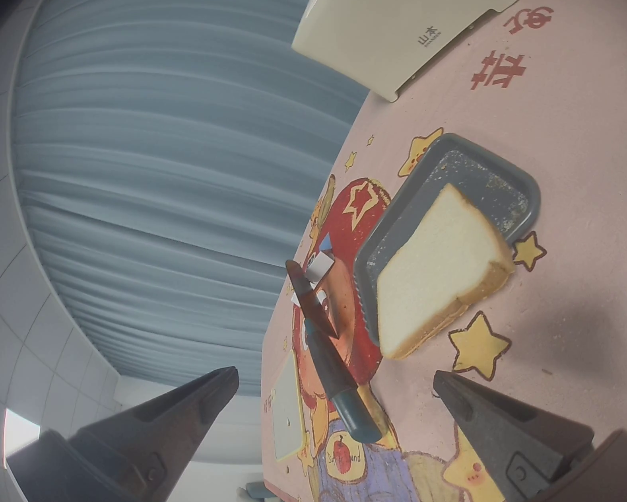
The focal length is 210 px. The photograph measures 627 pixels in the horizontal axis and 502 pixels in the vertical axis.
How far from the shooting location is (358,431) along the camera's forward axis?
4.49 inches

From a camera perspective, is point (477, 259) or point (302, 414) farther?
point (302, 414)

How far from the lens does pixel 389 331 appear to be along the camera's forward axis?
0.119 m

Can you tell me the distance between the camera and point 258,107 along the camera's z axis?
73.9 cm

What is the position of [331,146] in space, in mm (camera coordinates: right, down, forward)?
(72, -462, 861)

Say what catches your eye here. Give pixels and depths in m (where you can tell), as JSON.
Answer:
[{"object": "knife", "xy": [330, 349], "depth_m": 0.168}, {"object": "toaster", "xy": [401, 14]}, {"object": "plate", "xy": [480, 180], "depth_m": 0.102}, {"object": "bread", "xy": [442, 273], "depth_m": 0.094}]

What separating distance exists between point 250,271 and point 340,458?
3.858 feet

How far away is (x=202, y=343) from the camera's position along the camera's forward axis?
179.4 cm

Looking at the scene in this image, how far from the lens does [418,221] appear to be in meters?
0.152

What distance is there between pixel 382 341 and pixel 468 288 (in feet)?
0.223

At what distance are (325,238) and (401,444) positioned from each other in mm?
321

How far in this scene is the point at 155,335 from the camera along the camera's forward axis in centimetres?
167.4

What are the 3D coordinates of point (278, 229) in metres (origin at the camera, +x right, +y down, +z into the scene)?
(-0.184, -0.116, 1.101)

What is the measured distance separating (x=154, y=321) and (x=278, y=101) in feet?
6.328

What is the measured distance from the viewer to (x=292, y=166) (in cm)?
91.5

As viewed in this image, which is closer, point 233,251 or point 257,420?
point 233,251

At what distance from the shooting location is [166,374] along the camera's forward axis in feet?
7.577

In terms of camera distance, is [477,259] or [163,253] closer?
[477,259]
